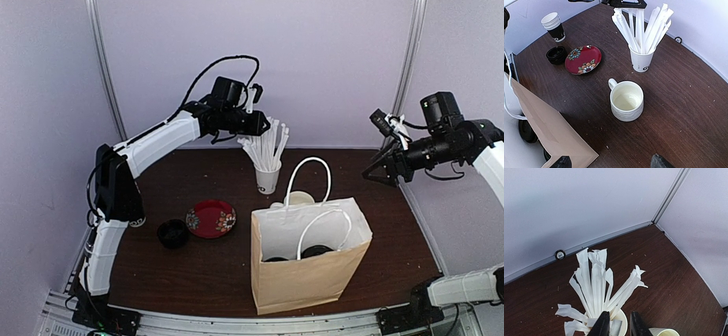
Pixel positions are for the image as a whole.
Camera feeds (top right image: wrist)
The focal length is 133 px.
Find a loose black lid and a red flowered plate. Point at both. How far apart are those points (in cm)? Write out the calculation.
Loose black lid: at (556, 54), depth: about 54.8 cm
Red flowered plate: at (583, 58), depth: about 53.6 cm
Offset in the image plane: about 13.4 cm
Depth offset = 54.8 - 53.6 = 1.2 cm
Straight-line distance = sqrt(offset in the image plane^2 + depth offset^2) = sqrt(13.4^2 + 1.2^2) = 13.5 cm
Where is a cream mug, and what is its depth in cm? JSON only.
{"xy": [627, 101], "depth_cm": 41.5}
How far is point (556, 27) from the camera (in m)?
0.550
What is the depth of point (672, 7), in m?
0.456
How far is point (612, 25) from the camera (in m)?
0.628
